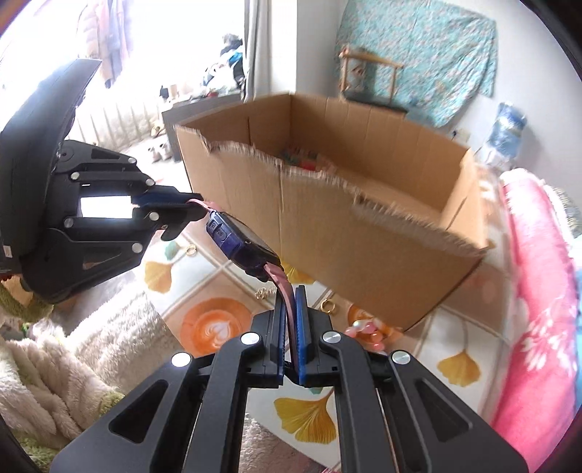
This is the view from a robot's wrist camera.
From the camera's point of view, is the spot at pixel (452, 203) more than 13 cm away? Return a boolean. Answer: True
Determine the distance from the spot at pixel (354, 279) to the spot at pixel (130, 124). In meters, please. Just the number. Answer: 2.491
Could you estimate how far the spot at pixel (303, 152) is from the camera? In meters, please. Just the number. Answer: 0.373
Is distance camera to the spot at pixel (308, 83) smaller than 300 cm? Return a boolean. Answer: True
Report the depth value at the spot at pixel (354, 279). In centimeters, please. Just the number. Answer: 16.4
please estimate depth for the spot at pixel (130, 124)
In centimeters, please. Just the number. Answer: 160.5
